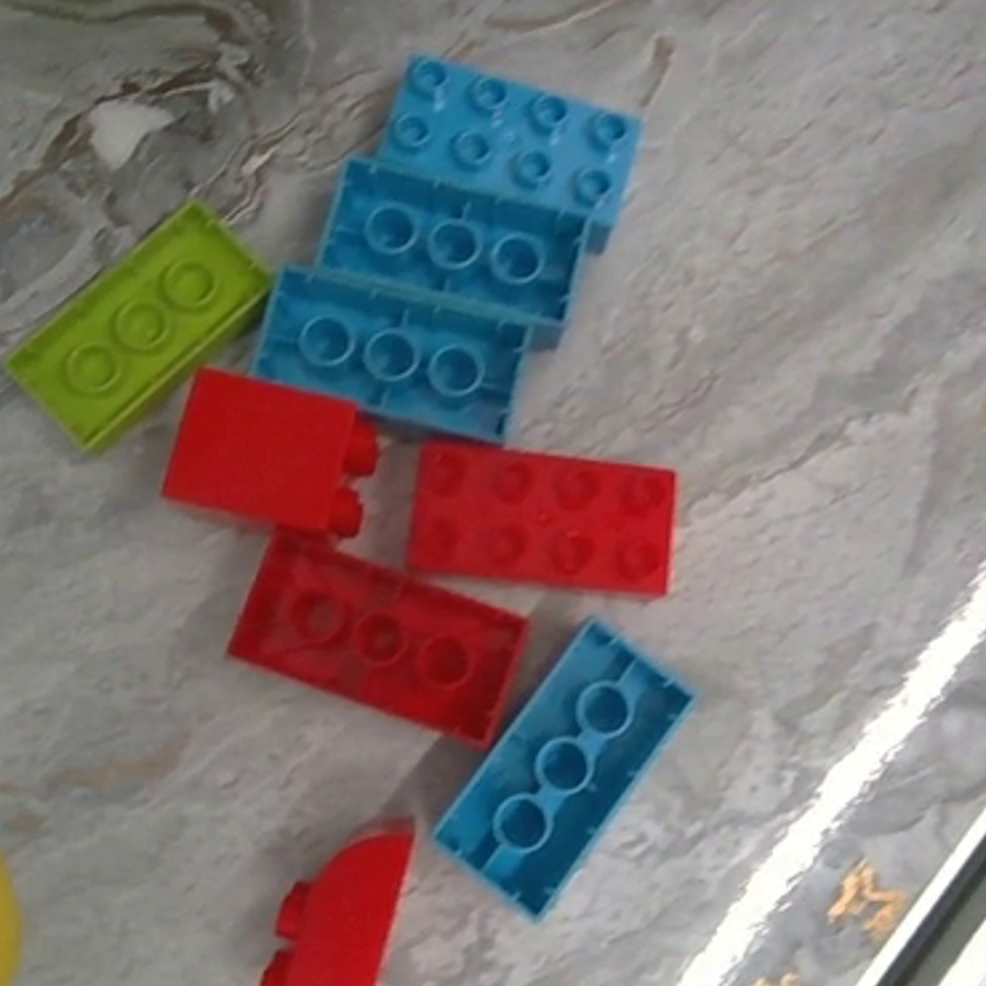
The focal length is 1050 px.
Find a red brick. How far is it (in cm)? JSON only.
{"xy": [337, 936], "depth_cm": 22.1}
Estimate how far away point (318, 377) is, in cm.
25.6
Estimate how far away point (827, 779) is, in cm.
26.6
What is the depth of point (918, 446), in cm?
28.3
